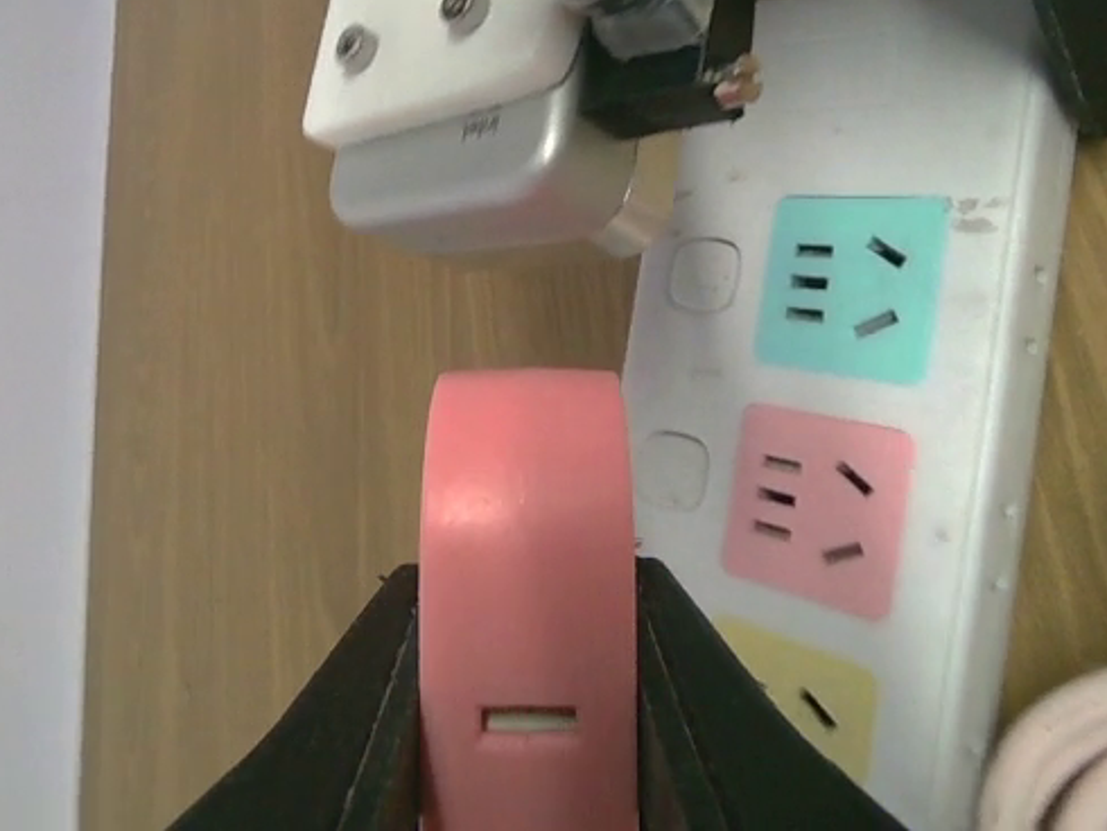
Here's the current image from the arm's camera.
- the pink socket block at (823, 482) width across: 0.033 meters
